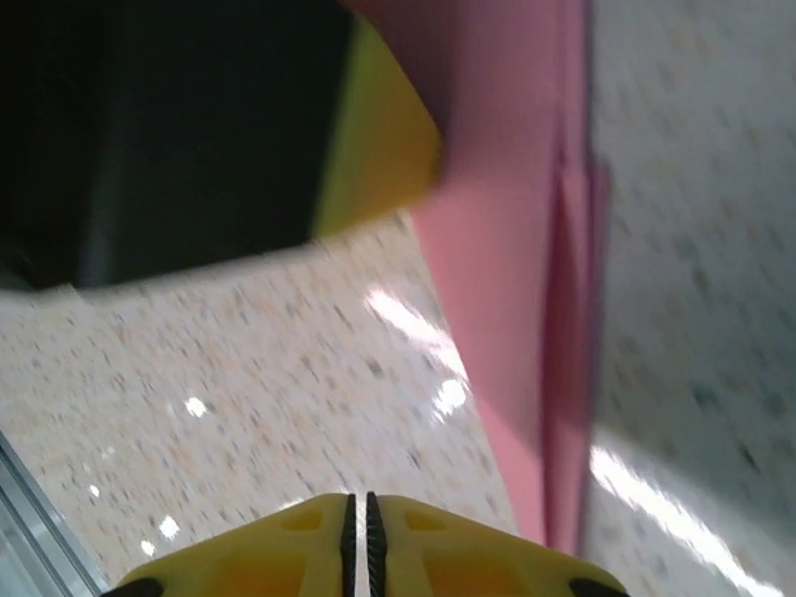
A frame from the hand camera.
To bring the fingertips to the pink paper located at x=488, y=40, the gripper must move twenty-five millimetres to the right, seventy-three millimetres up and fifty-three millimetres forward.
